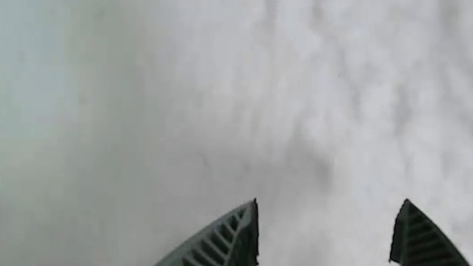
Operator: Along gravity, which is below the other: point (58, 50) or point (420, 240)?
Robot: point (58, 50)
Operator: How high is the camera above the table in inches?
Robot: 6.5
